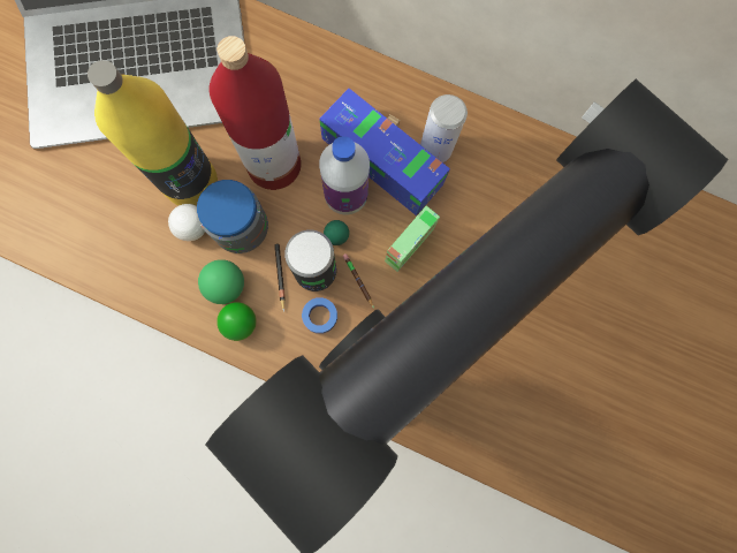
Give me the direct distance from the bottle located at (344, 175) to the ball located at (185, 222). [cm] Roughly is fine. -> 25 cm
Is the distance from the camera to the laptop located at (135, 48) smaller than the distance from the camera to the bottle located at (344, 175)? Reply YES or NO. -> NO
I'd like the distance from the camera to the box located at (386, 151). [cm] Roughly is fine. -> 82 cm
Report the point-to-point distance between the laptop located at (135, 48) and the box located at (386, 151). [cm] Roughly is fine. -> 46 cm
How much further from the camera does pixel (276, 59) appear to be than pixel (219, 206)? [cm] Roughly is fine. -> 16 cm
Which one is more in the foreground, pixel (29, 107) or pixel (631, 213)? -> Pixel (631, 213)
